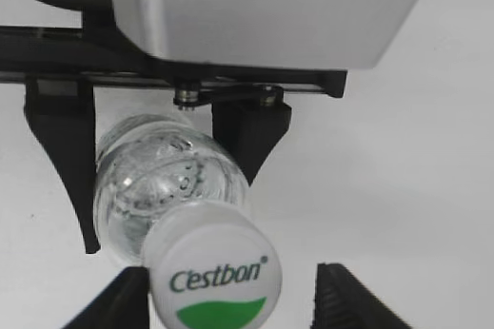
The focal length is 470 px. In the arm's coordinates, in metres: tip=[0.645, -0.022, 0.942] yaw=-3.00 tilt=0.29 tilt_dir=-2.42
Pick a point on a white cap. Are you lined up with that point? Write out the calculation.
White cap: pixel (215, 274)
Going straight down, the gripper lands at: (235, 300)
Offset right in the picture ≈ -0.009 m
Offset up in the picture ≈ 0.014 m
Picture right, in the arm's axes = (cos(yaw), sin(yaw)) = (cos(-3.00), sin(-3.00)) = (-0.990, -0.141)
Picture up, in the arm's axes = (-sin(yaw), cos(yaw)) = (0.141, -0.990)
Move = offset right × picture right + offset up × picture up = -0.009 × (-0.990, -0.141) + 0.014 × (0.141, -0.990) = (0.011, -0.013) m
New position = tip + move = (0.645, -0.022) + (0.011, -0.013) = (0.656, -0.035) m
Distance to move = √(0.011² + (-0.013)²) = 0.017 m
Lined up (within 0.02 m)? 0.017 < 0.02, so yes
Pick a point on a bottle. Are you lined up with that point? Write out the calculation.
Bottle: pixel (163, 195)
Going straight down, the gripper lands at: (235, 300)
Offset right in the picture ≈ -0.013 m
Offset up in the picture ≈ 0.019 m
Picture right, in the arm's axes = (cos(yaw), sin(yaw)) = (cos(-3.00), sin(-3.00)) = (-0.990, -0.141)
Picture up, in the arm's axes = (-sin(yaw), cos(yaw)) = (0.141, -0.990)
Move = offset right × picture right + offset up × picture up = -0.013 × (-0.990, -0.141) + 0.019 × (0.141, -0.990) = (0.016, -0.017) m
New position = tip + move = (0.645, -0.022) + (0.016, -0.017) = (0.661, -0.039) m
Distance to move = √(0.016² + (-0.017)²) = 0.023 m
Lined up (within 0.02 m)? 0.023 ≥ 0.02, so no
